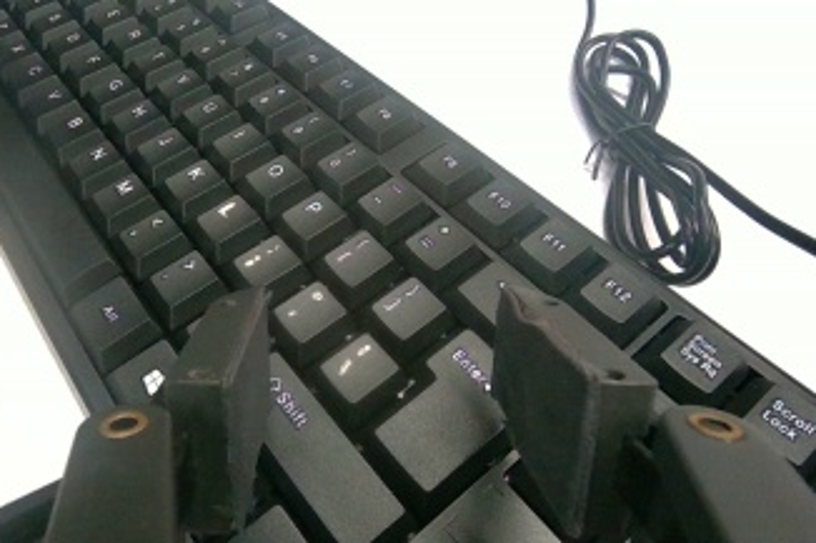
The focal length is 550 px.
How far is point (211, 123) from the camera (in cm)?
17.0
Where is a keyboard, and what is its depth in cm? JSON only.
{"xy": [193, 158], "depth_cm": 16.3}
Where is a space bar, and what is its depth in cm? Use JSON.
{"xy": [71, 256], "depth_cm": 14.7}
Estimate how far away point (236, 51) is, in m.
0.191
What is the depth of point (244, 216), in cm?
14.8
